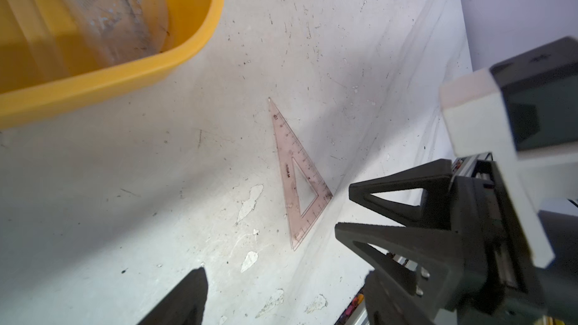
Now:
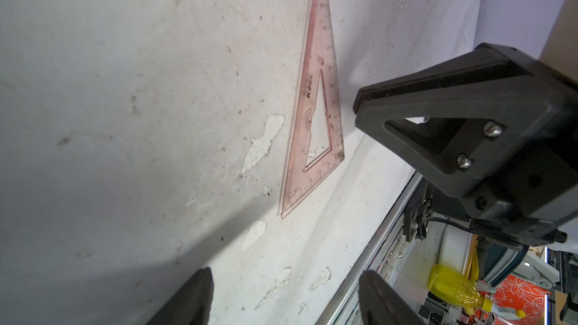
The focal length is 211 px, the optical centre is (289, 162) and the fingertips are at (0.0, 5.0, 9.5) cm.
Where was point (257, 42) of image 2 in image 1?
[240, 150]
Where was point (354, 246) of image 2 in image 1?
[350, 278]
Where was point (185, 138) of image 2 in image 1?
[204, 206]
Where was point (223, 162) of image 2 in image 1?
[225, 216]
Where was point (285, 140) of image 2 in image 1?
[266, 198]
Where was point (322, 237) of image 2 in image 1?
[310, 267]
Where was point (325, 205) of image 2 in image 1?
[309, 242]
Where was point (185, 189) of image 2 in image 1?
[204, 233]
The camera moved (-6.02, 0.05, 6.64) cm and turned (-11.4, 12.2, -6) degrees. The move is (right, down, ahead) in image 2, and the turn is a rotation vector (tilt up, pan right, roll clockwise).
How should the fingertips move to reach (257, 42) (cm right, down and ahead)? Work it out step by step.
Match in image 1: (240, 150)
Lens distortion: small
With the camera's turn undone = (240, 150) rotated by (11.4, -12.2, 6) degrees = (191, 96)
Parallax in x = 191 - 257 = -66 px
Pixels from centre = 191 - 289 = -98 px
Depth = (focal length · move right - pixels from centre · move ahead) / parallax = (211 · (-6.02) - (-98) · 6.64) / (-66) = (-1270.22 - (-650.72)) / (-66) = -619.5 / (-66) = 9.4 cm
Right of the camera ≈ -1.4 cm
Down from the camera ≈ -5.0 cm
From the fingertips = (right, down, depth) - fingertips = (-1.4, -5.0, 9.4) - (0.0, 5.0, 9.5) = (-1.4, -10.0, -0.1) cm
Between the fingers? no
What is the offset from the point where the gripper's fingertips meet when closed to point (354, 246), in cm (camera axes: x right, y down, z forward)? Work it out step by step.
Match in image 1: (350, 278)
Lens distortion: small
With the camera's turn undone = (350, 278) rotated by (11.4, -12.2, 6) degrees = (292, 228)
Parallax in x = 292 - 354 = -62 px
Pixels from centre = 292 - 289 = 3 px
Depth = (focal length · move right - pixels from centre · move ahead) / parallax = (211 · (-6.02) - 3 · 6.64) / (-62) = (-1270.22 - 19.92) / (-62) = -1290.14 / (-62) = 20.8 cm
Right of the camera ≈ 6.4 cm
Down from the camera ≈ 7.8 cm
From the fingertips = (right, down, depth) - fingertips = (6.4, 7.8, 20.8) - (0.0, 5.0, 9.5) = (6.4, 2.8, 11.3) cm
Between the fingers? no
